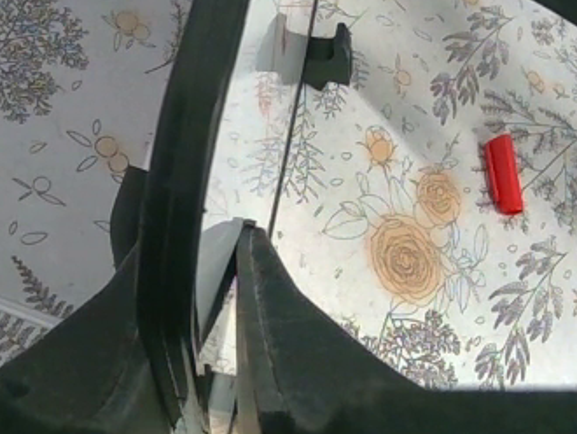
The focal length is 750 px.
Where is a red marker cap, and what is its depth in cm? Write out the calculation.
Position in the image: (504, 177)
Edge pixels: (496, 138), (510, 214)
Apparent size = sqrt((510 - 496)**2 + (214 - 138)**2) = 77 px
Real size ~ 3.9 cm
Distance from the camera = focal length * real size / apparent size = 750 * 3.9 / 77 = 38.0 cm
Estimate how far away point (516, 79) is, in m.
0.425
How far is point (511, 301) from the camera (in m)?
0.359
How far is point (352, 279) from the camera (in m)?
0.324
